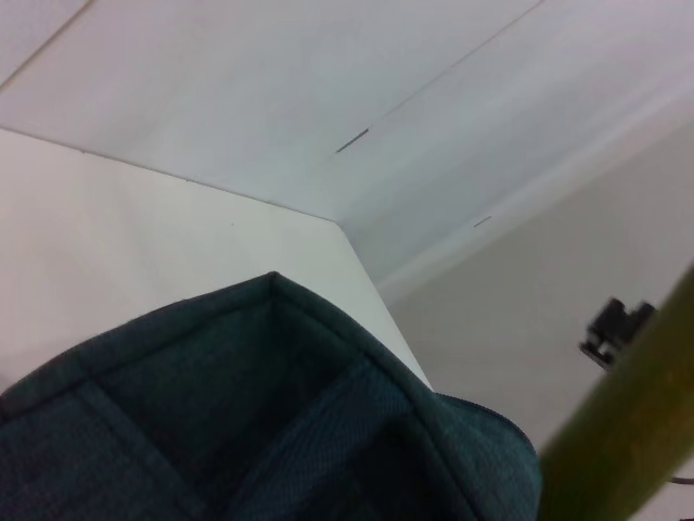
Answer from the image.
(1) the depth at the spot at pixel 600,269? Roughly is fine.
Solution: 1.52 metres.
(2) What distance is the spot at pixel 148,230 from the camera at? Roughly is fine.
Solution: 0.52 metres.
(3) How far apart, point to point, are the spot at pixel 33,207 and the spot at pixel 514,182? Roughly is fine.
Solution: 0.94 metres.
